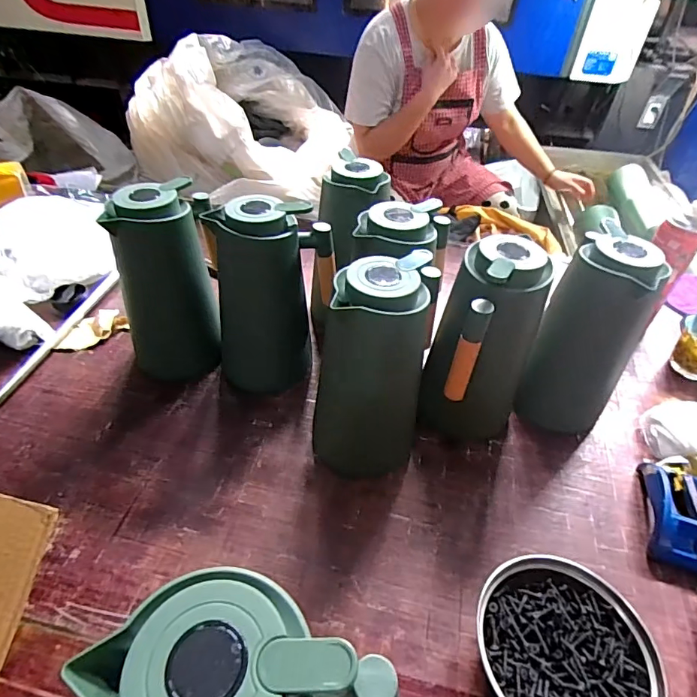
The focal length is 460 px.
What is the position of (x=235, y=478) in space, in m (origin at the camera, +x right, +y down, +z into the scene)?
(-0.139, 0.160, 0.565)

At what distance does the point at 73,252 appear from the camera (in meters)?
0.805

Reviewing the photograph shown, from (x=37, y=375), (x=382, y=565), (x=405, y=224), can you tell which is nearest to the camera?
(x=382, y=565)

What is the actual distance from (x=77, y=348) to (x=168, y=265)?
0.793 ft

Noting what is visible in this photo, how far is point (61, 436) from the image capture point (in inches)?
23.44

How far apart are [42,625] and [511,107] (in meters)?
1.633

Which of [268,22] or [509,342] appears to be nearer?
[509,342]

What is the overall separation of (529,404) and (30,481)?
649 mm

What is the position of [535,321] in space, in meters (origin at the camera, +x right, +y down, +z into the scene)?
(0.216, -0.031, 0.530)

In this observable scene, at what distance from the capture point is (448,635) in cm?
45.0

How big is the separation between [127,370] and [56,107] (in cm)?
174.5

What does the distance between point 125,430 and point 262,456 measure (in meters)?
0.187

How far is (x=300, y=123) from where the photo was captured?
165.1 centimetres

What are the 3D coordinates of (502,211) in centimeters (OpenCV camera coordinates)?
(43.7, -39.0, 131.0)

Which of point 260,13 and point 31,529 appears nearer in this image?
point 31,529

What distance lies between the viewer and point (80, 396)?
63.2 centimetres

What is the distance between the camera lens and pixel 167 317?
61.0cm

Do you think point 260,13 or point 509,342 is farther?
point 260,13

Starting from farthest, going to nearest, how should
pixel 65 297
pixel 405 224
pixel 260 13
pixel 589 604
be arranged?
pixel 260 13, pixel 65 297, pixel 405 224, pixel 589 604

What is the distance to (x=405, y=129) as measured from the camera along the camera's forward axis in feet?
4.401

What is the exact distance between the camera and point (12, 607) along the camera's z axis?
14.37 inches

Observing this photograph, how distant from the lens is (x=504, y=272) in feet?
1.544

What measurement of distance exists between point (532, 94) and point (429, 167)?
0.890 m
